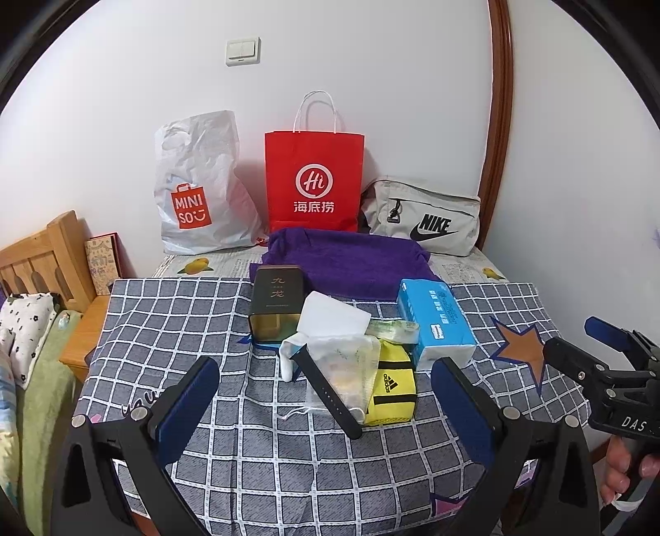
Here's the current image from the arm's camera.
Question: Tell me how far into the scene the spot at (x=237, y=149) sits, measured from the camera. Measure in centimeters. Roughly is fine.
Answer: 47 centimeters

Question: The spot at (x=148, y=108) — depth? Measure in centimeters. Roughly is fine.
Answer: 44 centimeters

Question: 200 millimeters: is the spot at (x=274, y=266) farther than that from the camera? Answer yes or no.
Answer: Yes

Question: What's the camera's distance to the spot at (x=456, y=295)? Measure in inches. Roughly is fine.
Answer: 19 inches

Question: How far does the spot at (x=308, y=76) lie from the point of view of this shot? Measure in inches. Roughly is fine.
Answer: 19 inches

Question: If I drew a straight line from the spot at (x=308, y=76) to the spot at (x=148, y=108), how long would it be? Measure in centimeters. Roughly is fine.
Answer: 46 centimeters

